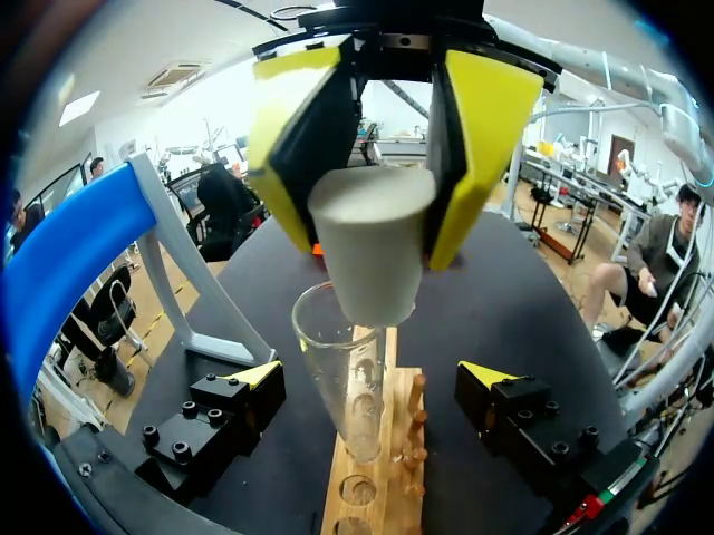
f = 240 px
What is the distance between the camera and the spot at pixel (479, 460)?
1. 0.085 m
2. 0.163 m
2
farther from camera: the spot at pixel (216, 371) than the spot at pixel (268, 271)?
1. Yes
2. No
2
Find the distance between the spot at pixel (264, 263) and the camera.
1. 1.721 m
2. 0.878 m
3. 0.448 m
3
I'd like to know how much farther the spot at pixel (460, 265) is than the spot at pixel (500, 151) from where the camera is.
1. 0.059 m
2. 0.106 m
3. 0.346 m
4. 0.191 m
3
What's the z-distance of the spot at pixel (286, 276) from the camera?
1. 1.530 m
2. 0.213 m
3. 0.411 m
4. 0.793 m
3
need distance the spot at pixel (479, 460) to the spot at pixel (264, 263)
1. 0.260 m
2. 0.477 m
2
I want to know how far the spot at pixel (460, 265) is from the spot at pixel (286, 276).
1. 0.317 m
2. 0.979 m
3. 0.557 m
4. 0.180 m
1
